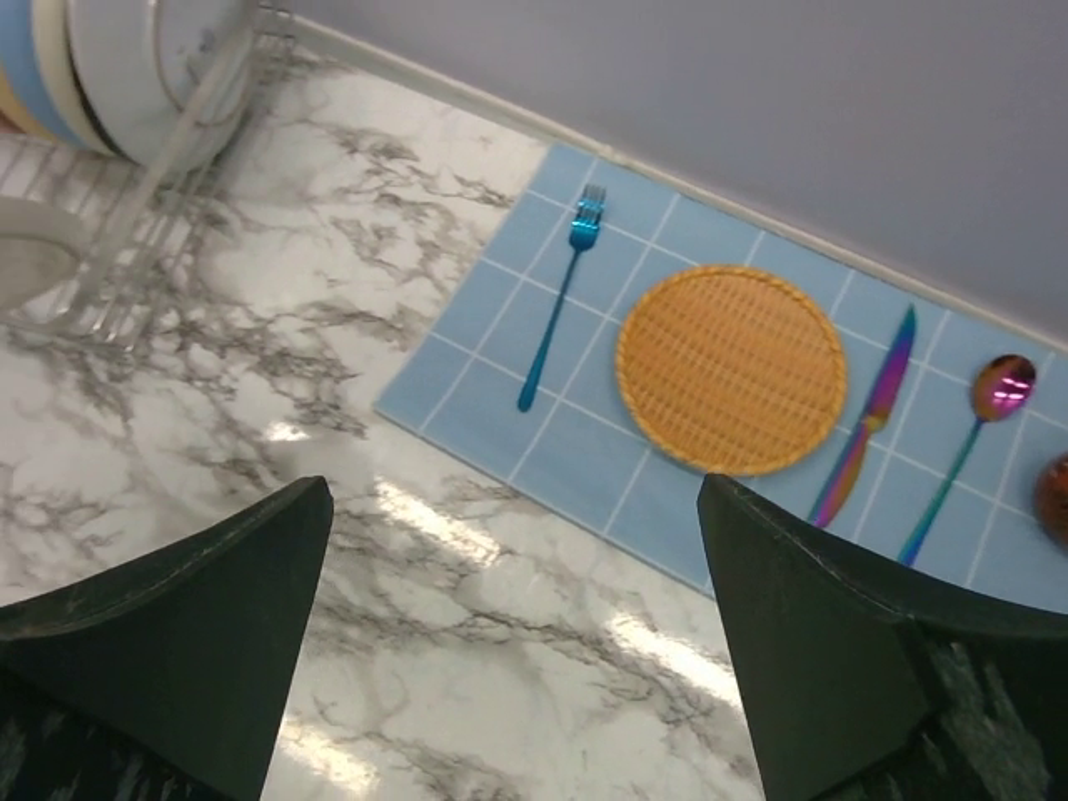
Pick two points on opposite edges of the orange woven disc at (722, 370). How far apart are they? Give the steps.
Physical size ~ 17.7 cm
Opposite edges: (616, 370), (845, 370)
Size in the image = 845 - 616 = 229 px
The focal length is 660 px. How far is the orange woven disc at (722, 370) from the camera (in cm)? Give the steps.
Distance from the camera = focal length * physical size / size in the image = 660 * 17.7 / 229 = 51.0 cm
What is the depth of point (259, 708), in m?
0.11
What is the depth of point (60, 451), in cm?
54.2
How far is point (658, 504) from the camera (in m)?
0.50
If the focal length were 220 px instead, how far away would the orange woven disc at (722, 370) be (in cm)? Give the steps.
Distance from the camera = focal length * physical size / size in the image = 220 * 17.7 / 229 = 17.0 cm
